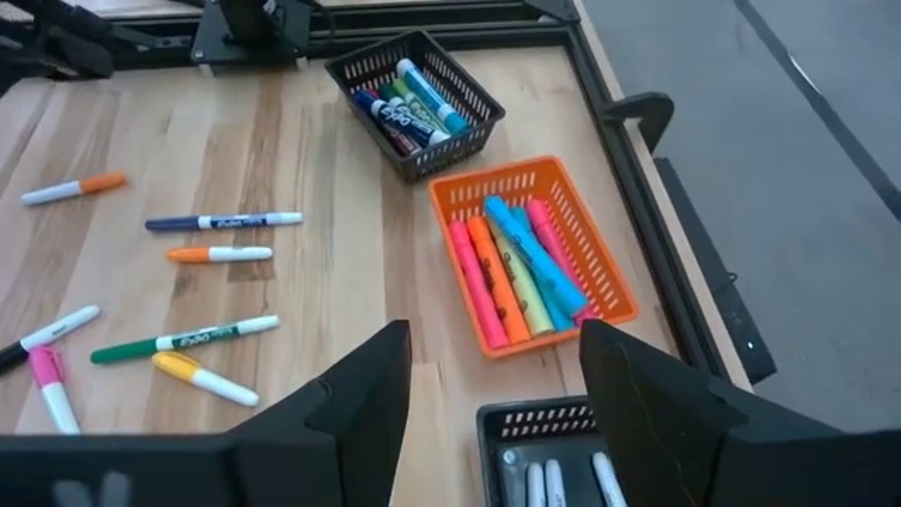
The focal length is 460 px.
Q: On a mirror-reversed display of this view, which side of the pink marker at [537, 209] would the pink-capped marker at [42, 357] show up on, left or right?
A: right
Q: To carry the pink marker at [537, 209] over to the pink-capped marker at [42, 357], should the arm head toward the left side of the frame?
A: yes
